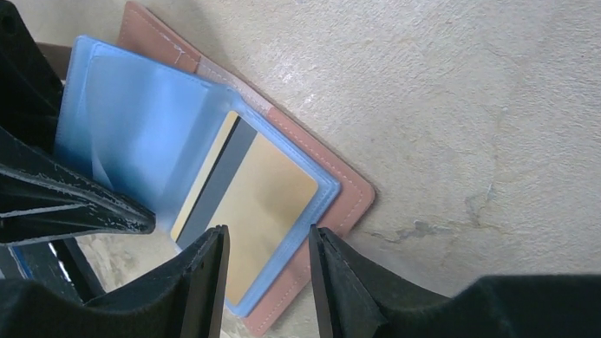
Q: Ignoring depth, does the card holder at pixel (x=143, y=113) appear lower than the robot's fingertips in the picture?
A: No.
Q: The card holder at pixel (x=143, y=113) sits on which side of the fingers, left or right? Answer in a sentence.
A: From the hand's current position, the card holder at pixel (x=143, y=113) is to the left.
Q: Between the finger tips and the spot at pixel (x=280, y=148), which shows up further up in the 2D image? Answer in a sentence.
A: The spot at pixel (x=280, y=148) is further up in the 2D image.
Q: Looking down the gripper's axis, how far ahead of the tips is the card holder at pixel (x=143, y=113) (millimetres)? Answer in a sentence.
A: Ignoring sideways offset, the card holder at pixel (x=143, y=113) is ahead of the fingertips along the approach axis by 58 mm.
